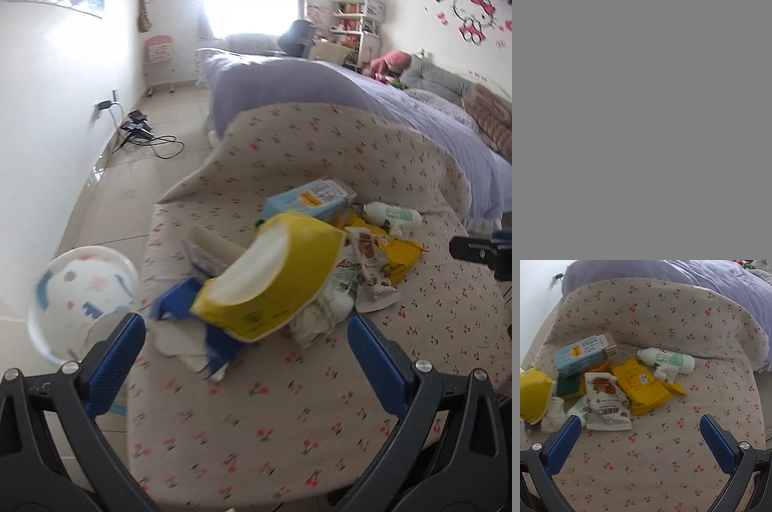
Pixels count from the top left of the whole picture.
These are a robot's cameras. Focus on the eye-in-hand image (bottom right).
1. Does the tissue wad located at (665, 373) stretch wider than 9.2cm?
No
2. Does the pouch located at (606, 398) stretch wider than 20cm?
No
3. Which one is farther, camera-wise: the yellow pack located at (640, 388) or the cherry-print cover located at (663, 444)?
The yellow pack
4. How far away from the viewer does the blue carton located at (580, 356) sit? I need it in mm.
230mm
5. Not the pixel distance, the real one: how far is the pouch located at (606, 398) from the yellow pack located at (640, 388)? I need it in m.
0.064m
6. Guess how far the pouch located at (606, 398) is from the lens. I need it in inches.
9.0in
